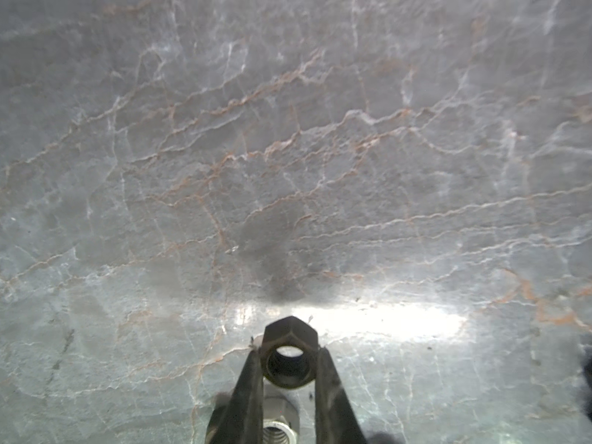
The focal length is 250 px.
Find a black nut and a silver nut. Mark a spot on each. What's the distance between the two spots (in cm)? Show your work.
Black nut: pixel (289, 372), depth ≈ 9.0 cm
Silver nut: pixel (282, 420), depth ≈ 12.1 cm
Offset across the image ≈ 4.0 cm
Depth offset = 12.1 - 9.0 = 3.1 cm
Straight-line distance = √(offset across the image² + depth offset²) = √(4.0² + 3.1²) = 5.1 cm
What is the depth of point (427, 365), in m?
0.118
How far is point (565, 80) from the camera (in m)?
0.089
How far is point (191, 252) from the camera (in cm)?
11.2
